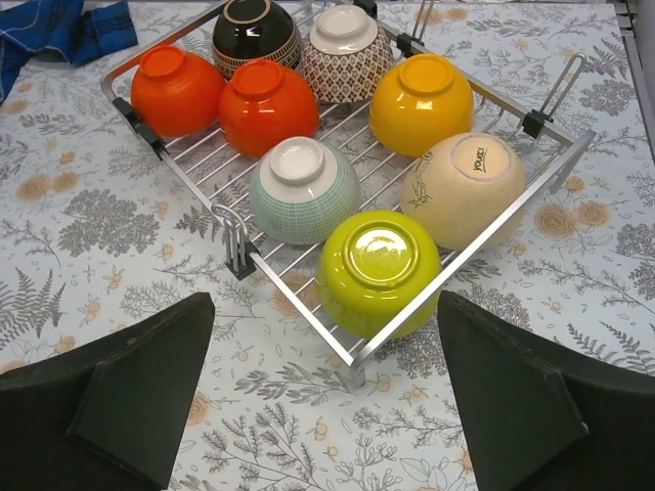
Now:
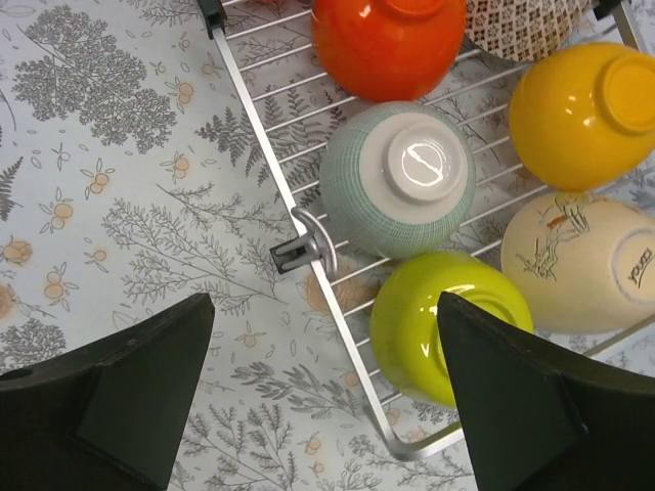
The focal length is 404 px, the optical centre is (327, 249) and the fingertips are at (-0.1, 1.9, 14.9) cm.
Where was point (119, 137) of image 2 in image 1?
[124, 248]
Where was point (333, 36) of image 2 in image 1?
[235, 133]
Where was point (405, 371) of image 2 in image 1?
[352, 309]
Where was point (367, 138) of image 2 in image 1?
[261, 165]
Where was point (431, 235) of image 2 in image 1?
[327, 205]
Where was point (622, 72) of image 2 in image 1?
[411, 68]
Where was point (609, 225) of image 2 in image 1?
[444, 146]
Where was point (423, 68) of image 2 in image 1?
[291, 120]
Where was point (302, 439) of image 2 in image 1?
[309, 428]
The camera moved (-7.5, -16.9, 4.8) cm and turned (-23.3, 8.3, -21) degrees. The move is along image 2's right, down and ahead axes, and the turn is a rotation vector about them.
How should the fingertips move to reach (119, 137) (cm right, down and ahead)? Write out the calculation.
In image 1: (124, 248)
Lens distortion: small
Corrected for the turn = (124, 248) rotated by (23.3, -8.3, 21) degrees = (61, -39)
Disparity in y = -39 - 137 = -176 px
Pixels from centre = -39 - 249 = -288 px
Depth = (focal length * move down - pixels from centre * move ahead) / disparity = (404 * (-16.9) - (-288) * 4.8) / (-176) = (-6827.6 - (-1382.4)) / (-176) = -5445.2 / (-176) = 30.9 cm
Right of the camera ≈ -16.1 cm
Down from the camera ≈ -8.7 cm
Offset = (right, down, depth) - fingertips = (-16.1, -8.7, 30.9) - (-0.1, 1.9, 14.9) = (-16.0, -10.6, 16.0) cm
Would closing now pinch that exact spot? no
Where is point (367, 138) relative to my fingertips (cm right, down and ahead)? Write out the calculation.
In image 1: (261, 165)
Lens distortion: small
Corrected for the turn = (261, 165) rotated by (23.3, -8.3, 21) degrees = (258, -74)
Disparity in y = -74 - 138 = -212 px
Pixels from centre = -74 - 249 = -323 px
Depth = (focal length * move down - pixels from centre * move ahead) / disparity = (404 * (-16.9) - (-323) * 4.8) / (-212) = (-6827.6 - (-1550.4)) / (-212) = -5277.2 / (-212) = 24.9 cm
Right of the camera = (x - centre x) * depth / focal length = (367 - 327) * 24.9 / 404 = 2.5 cm
Down from the camera = (y - centre y) * depth / focal length = (138 - 249) * 24.9 / 404 = -6.8 cm
Offset = (right, down, depth) - fingertips = (2.5, -6.8, 24.9) - (-0.1, 1.9, 14.9) = (2.6, -8.7, 10.0) cm
Would closing now pinch that exact spot? no
